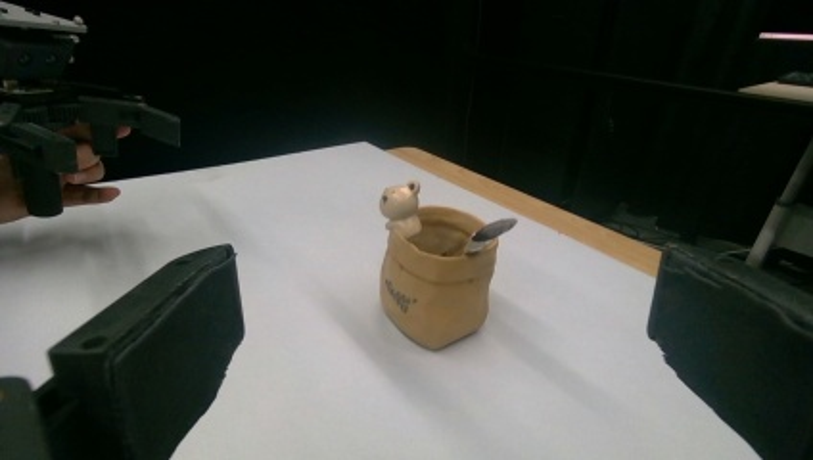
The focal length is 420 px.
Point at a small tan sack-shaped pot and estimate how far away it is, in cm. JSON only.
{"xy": [438, 282], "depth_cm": 26.4}
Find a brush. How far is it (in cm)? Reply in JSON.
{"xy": [486, 234], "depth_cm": 23.3}
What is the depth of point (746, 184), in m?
1.671
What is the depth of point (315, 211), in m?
0.483
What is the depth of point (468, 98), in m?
1.560
